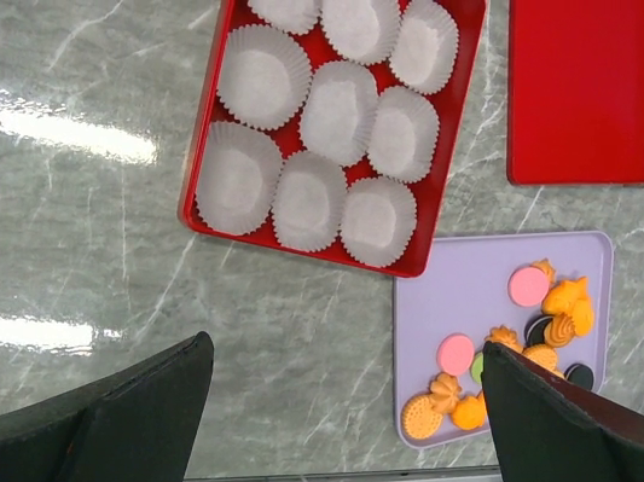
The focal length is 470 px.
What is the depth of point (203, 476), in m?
0.414
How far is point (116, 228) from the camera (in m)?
0.356
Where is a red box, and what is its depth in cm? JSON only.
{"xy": [453, 93], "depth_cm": 41.4}
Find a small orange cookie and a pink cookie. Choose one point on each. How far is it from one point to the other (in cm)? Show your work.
Small orange cookie: pixel (421, 422), depth ≈ 48.9 cm
Pink cookie: pixel (456, 353), depth ≈ 50.2 cm
Difference across the image ≈ 8.0 cm
Depth difference = 50.2 − 48.9 = 1.3 cm
Straight-line distance = √(difference across the image² + depth difference²) = √(8.0² + 1.3²) = 8.1 cm
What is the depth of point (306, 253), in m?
0.362
